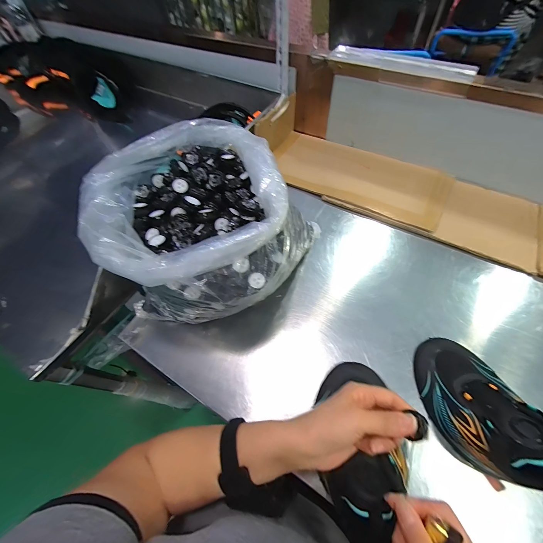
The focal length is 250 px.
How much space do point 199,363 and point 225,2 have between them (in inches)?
105.68

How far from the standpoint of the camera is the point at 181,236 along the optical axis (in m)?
0.319

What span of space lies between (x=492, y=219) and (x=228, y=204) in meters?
0.570

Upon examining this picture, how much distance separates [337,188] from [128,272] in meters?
0.508

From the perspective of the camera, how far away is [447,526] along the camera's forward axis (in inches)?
8.02

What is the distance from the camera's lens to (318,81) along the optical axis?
0.638 meters

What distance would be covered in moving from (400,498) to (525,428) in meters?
0.191

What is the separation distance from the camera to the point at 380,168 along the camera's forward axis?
641mm

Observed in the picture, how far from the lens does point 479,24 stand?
4.243 ft

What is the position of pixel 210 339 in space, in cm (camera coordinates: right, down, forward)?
(-11.2, 12.5, 46.2)

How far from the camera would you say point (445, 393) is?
356 millimetres

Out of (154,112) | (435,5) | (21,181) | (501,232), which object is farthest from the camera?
(435,5)

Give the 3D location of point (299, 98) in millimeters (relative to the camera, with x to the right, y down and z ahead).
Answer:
(76, -477, 697)

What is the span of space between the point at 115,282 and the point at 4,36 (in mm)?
1480

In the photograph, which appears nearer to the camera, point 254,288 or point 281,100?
point 254,288

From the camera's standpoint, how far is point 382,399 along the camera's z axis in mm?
273

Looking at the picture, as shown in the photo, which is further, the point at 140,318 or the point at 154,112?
the point at 154,112

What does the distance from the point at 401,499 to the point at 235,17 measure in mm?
2851

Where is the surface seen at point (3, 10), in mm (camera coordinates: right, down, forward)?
(-1130, -1098, 1064)

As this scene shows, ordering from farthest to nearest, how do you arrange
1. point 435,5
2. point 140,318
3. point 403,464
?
point 435,5
point 140,318
point 403,464

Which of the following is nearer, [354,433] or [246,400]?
[354,433]

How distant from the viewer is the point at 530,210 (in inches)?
21.76

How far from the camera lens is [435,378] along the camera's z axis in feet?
1.220
